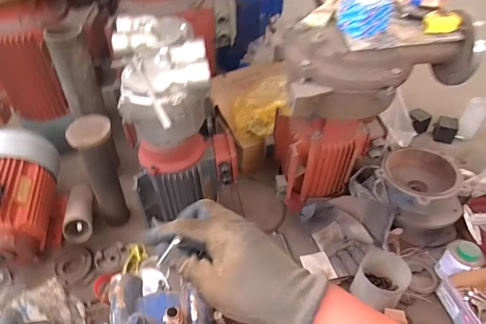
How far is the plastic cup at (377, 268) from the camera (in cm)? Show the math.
Opposite edges: (398, 255), (367, 304)
True size ≈ 14.8 cm
Apparent size = sqrt((398 - 367)^2 + (304 - 255)^2) = 58 px
Focal length ≈ 370 px
Depth = focal length * true size / apparent size = 370 * 14.8 / 58 = 94.4 cm
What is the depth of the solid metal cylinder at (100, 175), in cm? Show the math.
Opposite edges: (88, 114), (112, 226)
True size ≈ 35.0 cm
Apparent size = sqrt((112 - 88)^2 + (226 - 114)^2) = 115 px
Depth = focal length * true size / apparent size = 370 * 35.0 / 115 = 112.6 cm
